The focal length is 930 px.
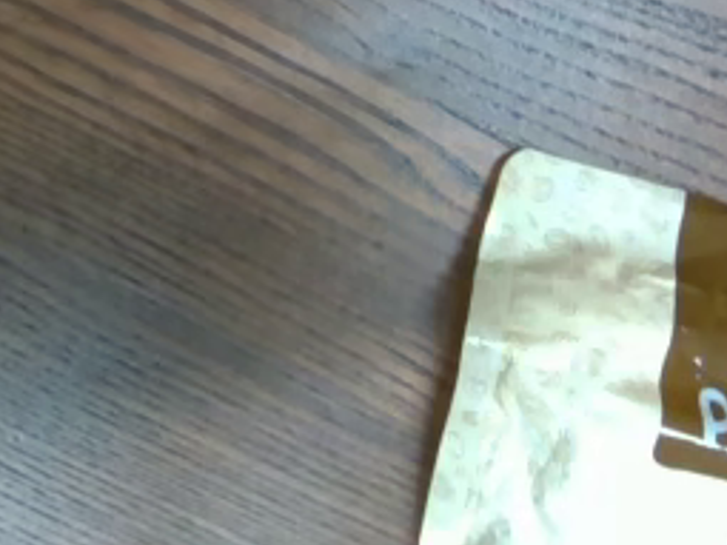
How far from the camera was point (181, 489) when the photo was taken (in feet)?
0.784

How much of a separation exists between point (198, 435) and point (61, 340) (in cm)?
4.2

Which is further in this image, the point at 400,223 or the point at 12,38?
the point at 400,223

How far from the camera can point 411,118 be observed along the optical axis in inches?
8.56

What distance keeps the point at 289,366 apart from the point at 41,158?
0.260ft

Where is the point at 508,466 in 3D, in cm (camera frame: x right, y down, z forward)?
(3.2, 4.4, 22.2)

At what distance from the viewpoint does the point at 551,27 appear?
0.215 meters

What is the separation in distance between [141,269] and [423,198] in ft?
0.228

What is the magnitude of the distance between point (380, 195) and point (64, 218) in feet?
0.249

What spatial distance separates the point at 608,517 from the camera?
0.726 feet

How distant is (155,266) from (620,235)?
0.357 ft

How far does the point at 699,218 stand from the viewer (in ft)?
0.750

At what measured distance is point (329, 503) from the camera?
0.244 meters

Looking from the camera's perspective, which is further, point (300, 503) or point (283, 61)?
point (300, 503)

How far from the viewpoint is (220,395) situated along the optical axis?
0.232 meters

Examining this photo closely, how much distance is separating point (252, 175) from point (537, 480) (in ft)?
0.314

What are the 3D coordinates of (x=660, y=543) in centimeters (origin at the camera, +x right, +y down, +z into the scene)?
(6.6, 6.1, 22.4)

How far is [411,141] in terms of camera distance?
21.9 centimetres

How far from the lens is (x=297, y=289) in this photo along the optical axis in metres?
0.227

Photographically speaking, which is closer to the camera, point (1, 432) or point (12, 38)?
point (12, 38)

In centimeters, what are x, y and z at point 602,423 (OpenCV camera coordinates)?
(5.1, 3.3, 21.4)
